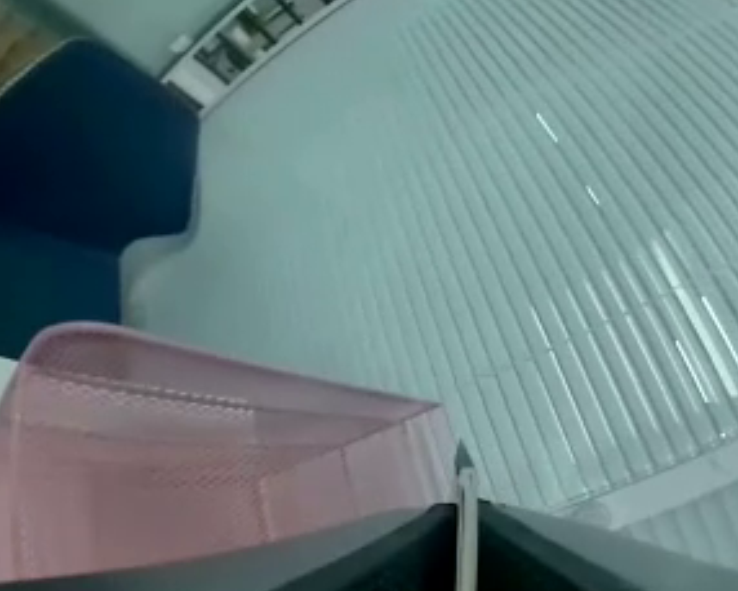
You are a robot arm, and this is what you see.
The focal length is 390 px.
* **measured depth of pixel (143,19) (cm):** 144.1
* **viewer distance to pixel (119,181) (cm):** 70.5
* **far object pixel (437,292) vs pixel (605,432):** pixel (437,292)
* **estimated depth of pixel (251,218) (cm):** 73.7
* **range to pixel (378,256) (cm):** 53.6
